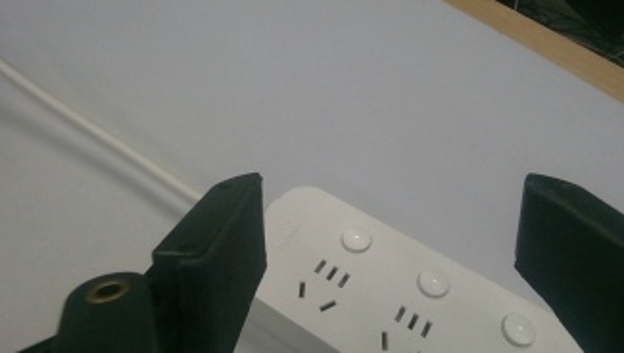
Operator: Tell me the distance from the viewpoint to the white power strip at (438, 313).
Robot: About 17.9 cm.
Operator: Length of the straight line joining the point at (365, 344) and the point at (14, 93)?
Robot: Roughly 29.0 cm.
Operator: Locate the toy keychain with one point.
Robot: I don't see the toy keychain anywhere in the frame.
